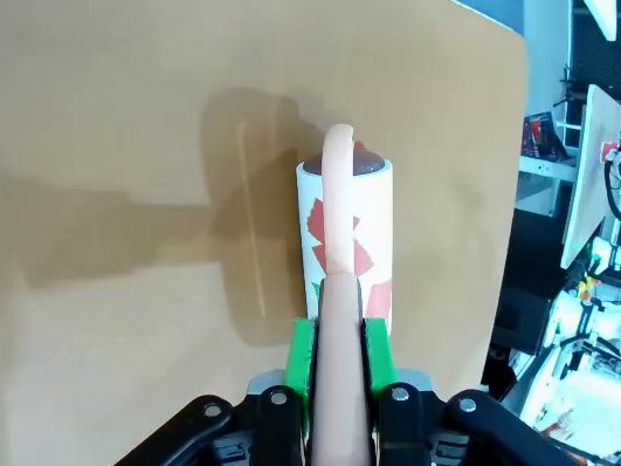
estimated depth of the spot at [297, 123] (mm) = 200
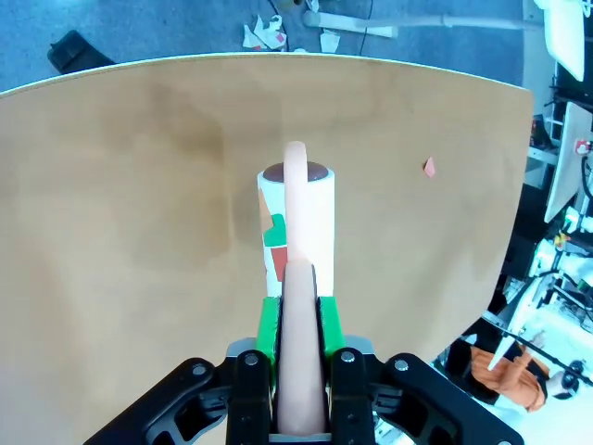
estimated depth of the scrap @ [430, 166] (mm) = 394
